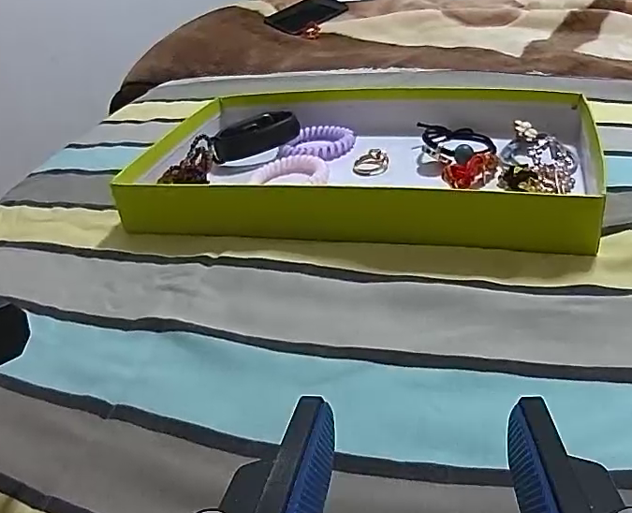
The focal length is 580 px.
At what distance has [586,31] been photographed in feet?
2.672

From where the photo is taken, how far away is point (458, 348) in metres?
0.222

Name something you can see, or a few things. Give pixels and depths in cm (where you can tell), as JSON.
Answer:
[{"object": "shallow green tray", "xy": [360, 220], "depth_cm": 28.7}, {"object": "black band", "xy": [257, 136]}]

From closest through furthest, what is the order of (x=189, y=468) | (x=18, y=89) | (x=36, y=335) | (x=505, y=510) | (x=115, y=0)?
(x=505, y=510) < (x=189, y=468) < (x=36, y=335) < (x=18, y=89) < (x=115, y=0)

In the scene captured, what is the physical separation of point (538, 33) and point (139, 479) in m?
0.888

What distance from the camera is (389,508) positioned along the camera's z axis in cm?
16.8

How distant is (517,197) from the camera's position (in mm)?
251

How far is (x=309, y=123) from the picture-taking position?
16.85 inches

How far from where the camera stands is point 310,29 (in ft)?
3.162

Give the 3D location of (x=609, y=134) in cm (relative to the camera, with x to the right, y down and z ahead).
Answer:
(20.7, -9.0, 36.7)

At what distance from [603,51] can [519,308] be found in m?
0.689

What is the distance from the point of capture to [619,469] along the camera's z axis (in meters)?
0.160

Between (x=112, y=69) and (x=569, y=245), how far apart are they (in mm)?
1636

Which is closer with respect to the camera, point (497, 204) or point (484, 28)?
point (497, 204)

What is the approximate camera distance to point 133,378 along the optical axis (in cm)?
23.9

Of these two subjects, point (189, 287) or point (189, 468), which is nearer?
point (189, 468)

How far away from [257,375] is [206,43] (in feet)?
2.716

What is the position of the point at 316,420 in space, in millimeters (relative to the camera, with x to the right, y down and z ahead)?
(0, 31, 107)
